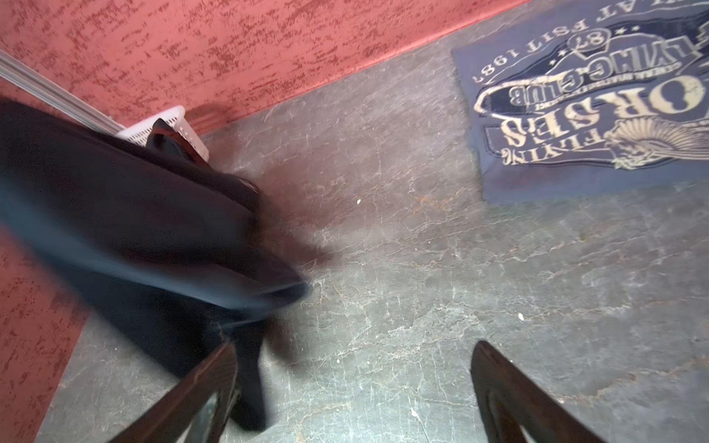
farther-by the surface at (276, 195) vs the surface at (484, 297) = 19.7 centimeters
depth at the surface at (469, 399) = 23.5 centimeters
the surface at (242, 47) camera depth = 49.6 centimeters
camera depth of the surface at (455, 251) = 29.2 centimeters
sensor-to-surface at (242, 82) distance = 56.7 centimeters
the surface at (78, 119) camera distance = 62.9 centimeters
